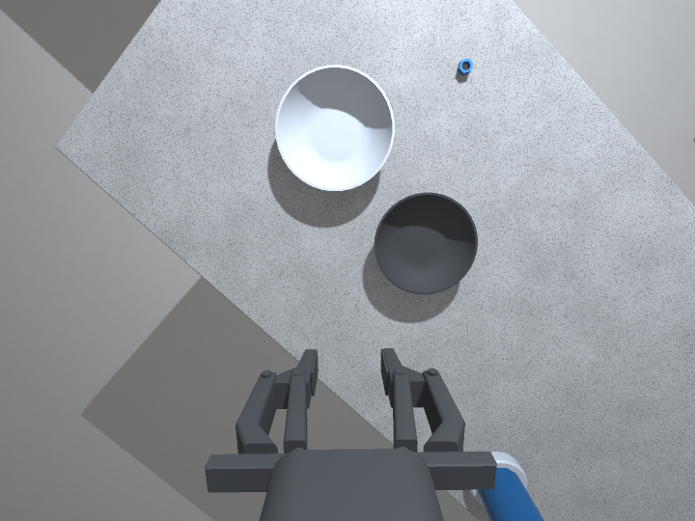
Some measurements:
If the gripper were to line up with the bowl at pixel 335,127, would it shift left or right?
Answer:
left
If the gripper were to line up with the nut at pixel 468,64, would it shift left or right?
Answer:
right
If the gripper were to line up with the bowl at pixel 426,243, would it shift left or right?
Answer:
right
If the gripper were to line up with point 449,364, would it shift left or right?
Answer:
right
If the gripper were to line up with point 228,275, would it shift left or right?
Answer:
left
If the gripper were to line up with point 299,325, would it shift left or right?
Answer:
left
